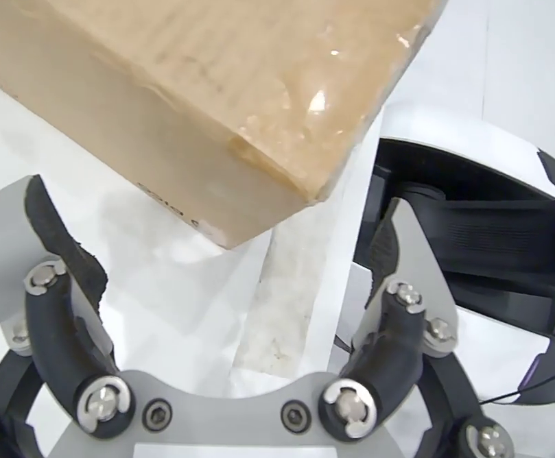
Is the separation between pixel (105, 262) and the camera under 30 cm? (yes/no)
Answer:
Yes
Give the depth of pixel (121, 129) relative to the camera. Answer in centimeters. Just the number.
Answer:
13.8
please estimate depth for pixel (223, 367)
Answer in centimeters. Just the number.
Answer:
24.4
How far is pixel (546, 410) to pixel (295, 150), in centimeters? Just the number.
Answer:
155.8
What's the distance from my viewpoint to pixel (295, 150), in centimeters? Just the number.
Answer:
10.0
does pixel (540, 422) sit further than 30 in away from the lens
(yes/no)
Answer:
Yes
